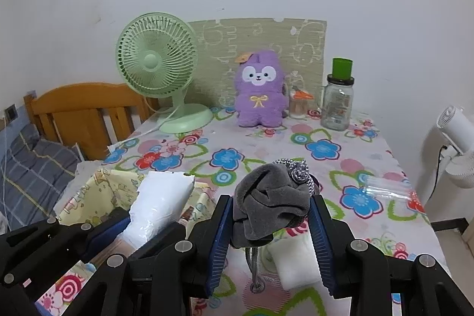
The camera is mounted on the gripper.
Is the green fan's pixel column index in the image lower than the grey drawstring pouch's?
Answer: yes
In a horizontally flipped copy of this photo, which side would the green fan be on compared with the purple plush toy, right or left?
Answer: right
